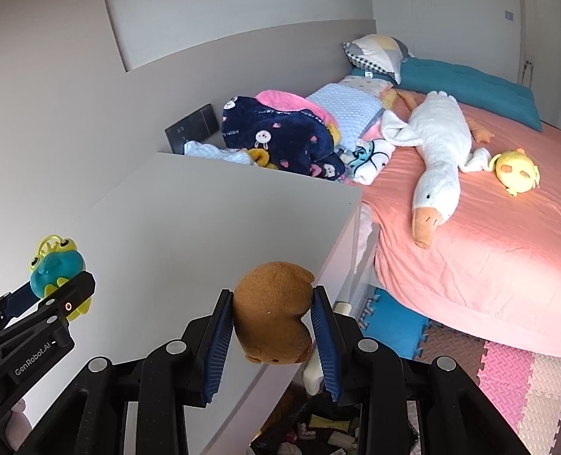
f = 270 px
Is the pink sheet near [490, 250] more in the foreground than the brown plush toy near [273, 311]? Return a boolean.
false

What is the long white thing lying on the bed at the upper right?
A plush goose or duck

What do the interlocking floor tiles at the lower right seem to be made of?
Soft foam

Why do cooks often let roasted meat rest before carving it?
Resting helps the meat hold on to its juices when it is cut.

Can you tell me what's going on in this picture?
A black gripper holds a rounded brown object beside a pale grey surface, with folded blankets and a bed with soft toys in the background.

